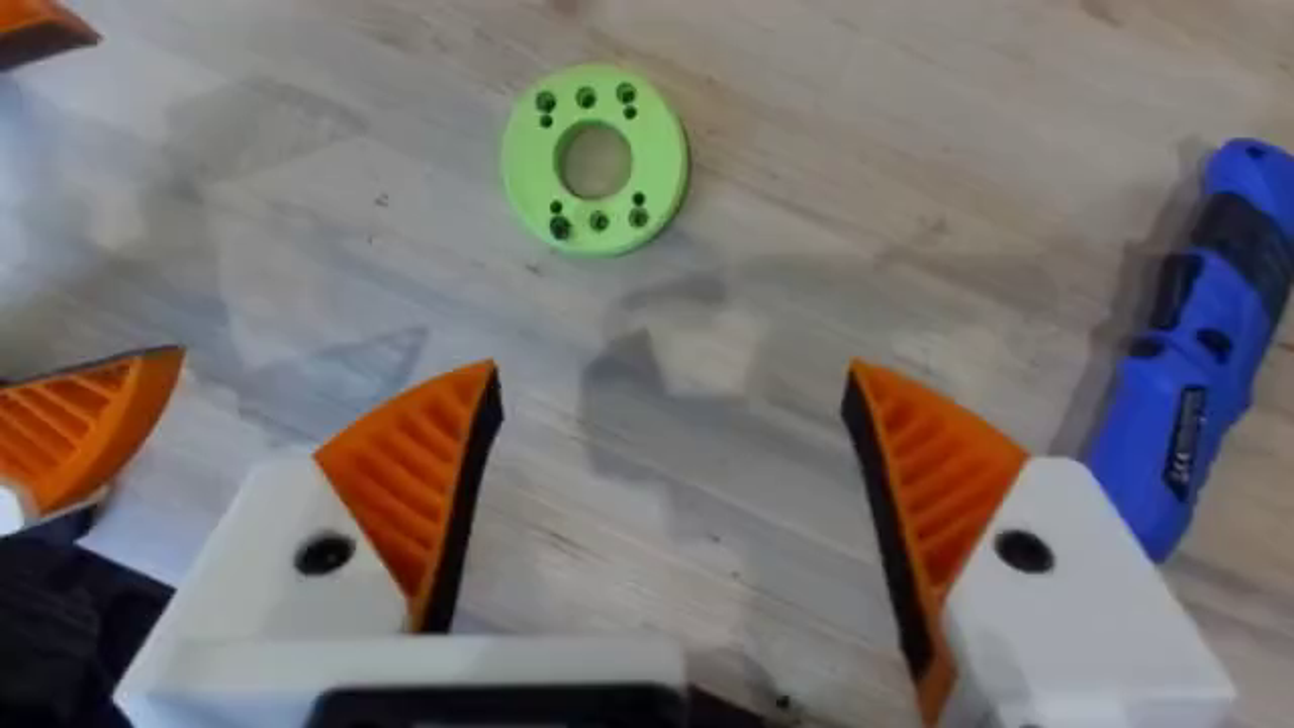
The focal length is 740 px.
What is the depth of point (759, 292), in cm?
37.3
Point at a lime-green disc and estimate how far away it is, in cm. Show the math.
Position in the image: (591, 94)
Edge pixels: (595, 65), (595, 255)
Apparent size = 255 − 65 = 190 px
True size ≈ 8.9 cm
Depth = focal length × true size ÷ apparent size = 740 × 8.9 ÷ 190 = 34.7 cm
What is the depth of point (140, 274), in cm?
39.7
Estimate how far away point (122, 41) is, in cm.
38.2
